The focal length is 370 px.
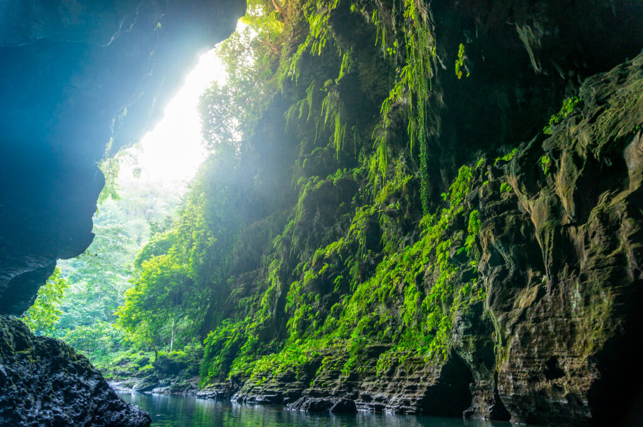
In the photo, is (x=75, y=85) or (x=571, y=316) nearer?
(x=571, y=316)

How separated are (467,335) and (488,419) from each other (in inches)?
54.0

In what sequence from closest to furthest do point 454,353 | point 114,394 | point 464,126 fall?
point 114,394, point 454,353, point 464,126

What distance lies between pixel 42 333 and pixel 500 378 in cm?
2881

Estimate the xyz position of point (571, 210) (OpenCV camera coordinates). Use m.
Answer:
(3.67, -0.05, 5.48)

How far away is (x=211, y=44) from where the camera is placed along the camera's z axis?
9195mm

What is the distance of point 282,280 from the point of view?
50.6 ft

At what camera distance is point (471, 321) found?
7004 millimetres

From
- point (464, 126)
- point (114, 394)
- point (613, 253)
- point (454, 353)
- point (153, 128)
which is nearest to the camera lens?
point (613, 253)

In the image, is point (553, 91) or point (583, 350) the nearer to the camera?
point (583, 350)

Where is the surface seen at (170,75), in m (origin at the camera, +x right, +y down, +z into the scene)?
(-4.00, -3.65, 9.89)

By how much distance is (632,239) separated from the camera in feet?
14.9

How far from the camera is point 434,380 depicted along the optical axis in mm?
7238

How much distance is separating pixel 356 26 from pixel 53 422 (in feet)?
47.7

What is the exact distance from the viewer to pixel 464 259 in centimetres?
809

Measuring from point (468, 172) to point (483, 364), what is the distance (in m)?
4.57

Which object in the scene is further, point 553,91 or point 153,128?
point 153,128

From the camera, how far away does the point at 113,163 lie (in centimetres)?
1452

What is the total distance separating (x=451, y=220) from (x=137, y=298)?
56.6 feet

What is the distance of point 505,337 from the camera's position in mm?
6055

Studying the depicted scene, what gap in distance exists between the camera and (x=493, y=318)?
6.38 m

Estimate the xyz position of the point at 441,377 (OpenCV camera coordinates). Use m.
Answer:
(2.30, 3.13, 7.15)

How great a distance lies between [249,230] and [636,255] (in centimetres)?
1781
